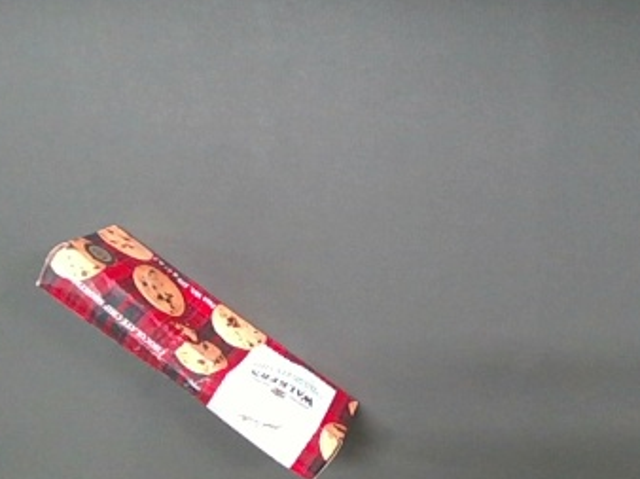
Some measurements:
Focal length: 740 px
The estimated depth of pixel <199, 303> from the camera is fifty-three centimetres.
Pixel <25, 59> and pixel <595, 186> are forty-two centimetres apart.
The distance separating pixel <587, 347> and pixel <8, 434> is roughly forty-five centimetres.
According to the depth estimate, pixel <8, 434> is fifty-seven centimetres from the camera.
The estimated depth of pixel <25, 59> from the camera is fifty-five centimetres.
